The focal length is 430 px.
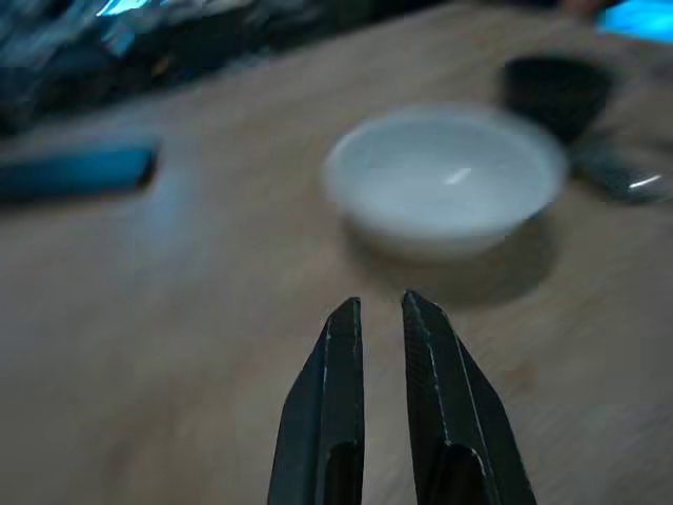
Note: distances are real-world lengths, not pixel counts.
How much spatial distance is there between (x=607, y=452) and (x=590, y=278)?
0.11 meters

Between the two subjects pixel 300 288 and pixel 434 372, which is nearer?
pixel 434 372

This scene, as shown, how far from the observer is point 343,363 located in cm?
7.9

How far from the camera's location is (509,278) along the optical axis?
0.26m

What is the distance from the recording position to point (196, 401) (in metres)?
0.22

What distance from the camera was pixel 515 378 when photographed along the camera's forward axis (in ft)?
0.70

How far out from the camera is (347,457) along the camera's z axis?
6.5 cm

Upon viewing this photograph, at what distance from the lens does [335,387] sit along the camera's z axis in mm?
73

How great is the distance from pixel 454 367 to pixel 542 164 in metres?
0.26

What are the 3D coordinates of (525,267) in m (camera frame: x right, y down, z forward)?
(0.113, 0.010, 0.267)

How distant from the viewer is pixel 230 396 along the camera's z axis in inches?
8.69

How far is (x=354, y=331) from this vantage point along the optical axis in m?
0.09

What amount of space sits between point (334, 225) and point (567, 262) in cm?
15.6

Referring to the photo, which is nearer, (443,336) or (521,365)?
(443,336)

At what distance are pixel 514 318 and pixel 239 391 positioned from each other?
154 mm

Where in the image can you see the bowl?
[446, 179]

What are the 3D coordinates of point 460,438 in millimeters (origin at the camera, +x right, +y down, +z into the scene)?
(18, 28, 65)
